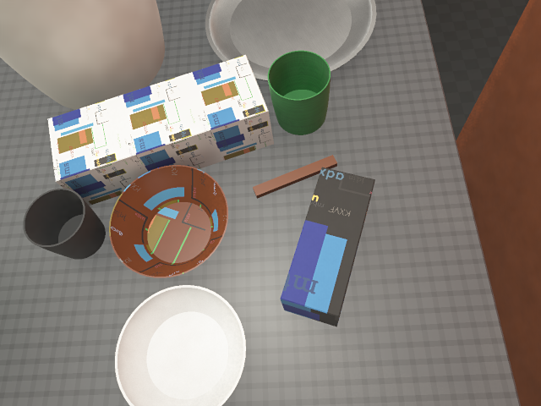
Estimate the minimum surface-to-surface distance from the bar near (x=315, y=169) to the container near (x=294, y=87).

1.4 inches

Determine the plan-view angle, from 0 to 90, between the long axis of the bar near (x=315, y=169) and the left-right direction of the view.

22°

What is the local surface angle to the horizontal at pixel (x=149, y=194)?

56°

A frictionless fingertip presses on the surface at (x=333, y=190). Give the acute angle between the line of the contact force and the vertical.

0°

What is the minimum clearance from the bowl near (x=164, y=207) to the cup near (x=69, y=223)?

0.7 inches

